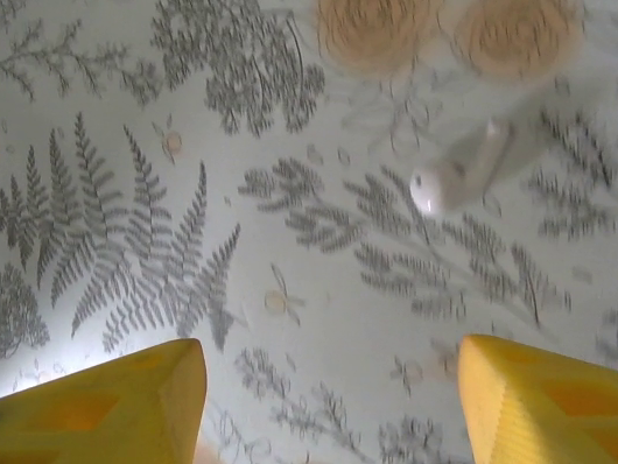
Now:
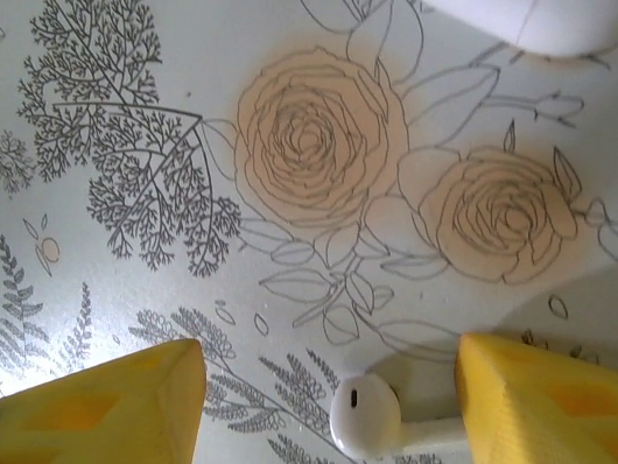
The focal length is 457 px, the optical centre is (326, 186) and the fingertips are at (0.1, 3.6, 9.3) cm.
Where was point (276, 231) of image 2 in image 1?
[352, 81]
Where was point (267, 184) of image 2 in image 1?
[343, 49]
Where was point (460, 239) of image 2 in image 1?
[486, 54]
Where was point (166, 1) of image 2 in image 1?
out of view
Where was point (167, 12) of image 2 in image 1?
out of view
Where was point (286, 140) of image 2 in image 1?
[355, 13]
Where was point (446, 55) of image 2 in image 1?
out of view
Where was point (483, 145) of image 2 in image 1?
out of view
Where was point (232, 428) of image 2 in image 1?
[324, 250]
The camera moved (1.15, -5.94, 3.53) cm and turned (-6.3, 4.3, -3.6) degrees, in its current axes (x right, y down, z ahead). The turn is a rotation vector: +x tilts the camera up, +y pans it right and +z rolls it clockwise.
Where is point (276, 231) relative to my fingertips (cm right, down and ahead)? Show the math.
In image 1: (352, 81)
Lens distortion: small
Without the rotation = (352, 81) rotated by (6.3, -4.3, 3.6) degrees = (326, 28)
Parallax in y = 28 − 231 = -203 px
Pixels from centre = 28 − 186 = -158 px
Depth = (focal length × move down − pixels from centre × move ahead) / parallax = (457 × (-5.94) − (-158) × 3.53) / (-203) = (-2714.58 − (-557.74)) / (-203) = -2156.84 / (-203) = 10.6 cm
Right of the camera = (x − centre x) × depth / focal length = (276 − 326) × 10.6 / 457 = -1.2 cm
Down from the camera = (y − centre y) × depth / focal length = (231 − 186) × 10.6 / 457 = 1.0 cm
From the fingertips = (right, down, depth) − fingertips = (-1.2, 1.0, 10.6) − (0.1, 3.6, 9.3) = (-1.3, -2.6, 1.3) cm
Between the fingers? no
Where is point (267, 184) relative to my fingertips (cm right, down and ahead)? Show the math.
In image 1: (343, 49)
Lens distortion: small
Without the rotation = (343, 49) rotated by (6.3, -4.3, 3.6) degrees = (319, -7)
Parallax in y = -7 − 184 = -191 px
Pixels from centre = -7 − 186 = -193 px
Depth = (focal length × move down − pixels from centre × move ahead) / parallax = (457 × (-5.94) − (-193) × 3.53) / (-191) = (-2714.58 − (-681.29)) / (-191) = -2033.29 / (-191) = 10.6 cm
Right of the camera = (x − centre x) × depth / focal length = (267 − 326) × 10.6 / 457 = -1.4 cm
Down from the camera = (y − centre y) × depth / focal length = (184 − 186) × 10.6 / 457 = 0.0 cm
From the fingertips = (right, down, depth) − fingertips = (-1.4, 0.0, 10.6) − (0.1, 3.6, 9.3) = (-1.5, -3.6, 1.3) cm
Between the fingers? no
